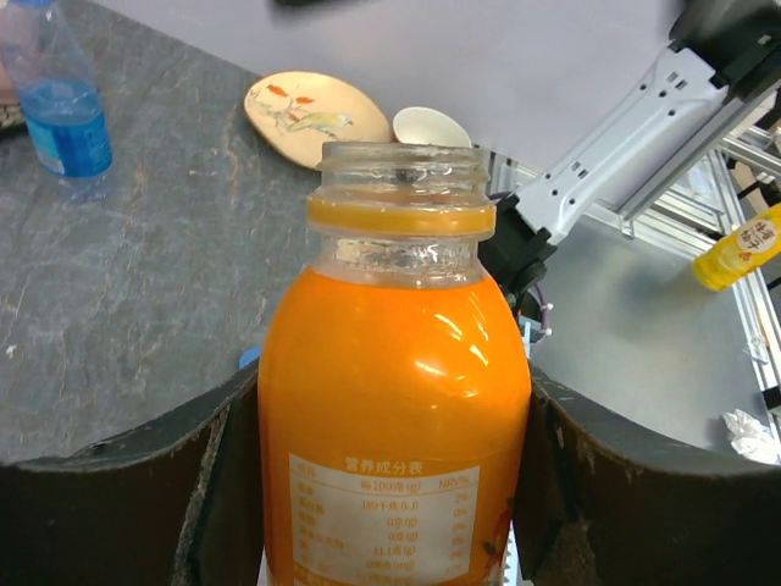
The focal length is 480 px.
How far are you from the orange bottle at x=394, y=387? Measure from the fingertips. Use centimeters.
The fingertips are 6.6 cm from the orange bottle at x=394, y=387.

